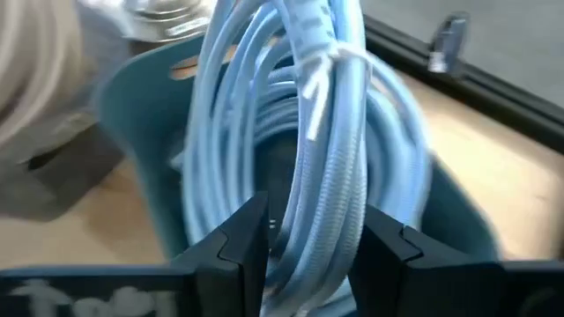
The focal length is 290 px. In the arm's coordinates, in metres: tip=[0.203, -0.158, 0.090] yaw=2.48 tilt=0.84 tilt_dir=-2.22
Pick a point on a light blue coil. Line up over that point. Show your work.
Light blue coil: pixel (318, 176)
Where the gripper would land: (308, 205)
Error right in the picture ≈ 0.000 m
Error up in the picture ≈ -0.004 m
Picture right, in the arm's axes = (cos(yaw), sin(yaw)) = (cos(2.48), sin(2.48)) = (-0.789, 0.614)
Picture up, in the arm's axes = (-sin(yaw), cos(yaw)) = (-0.614, -0.789)
Move = error right · picture right + error up · picture up = 0.000 · (-0.789, 0.614) + (-0.004) · (-0.614, -0.789) = (0.002, 0.003) m
Target = tip + move = (0.203, -0.158) + (0.002, 0.003) = (0.205, -0.155) m
Length of the move = √(0.002² + 0.003²) = 0.004 m
Already lined up (within 0.02 m)? 0.004 < 0.02, so yes
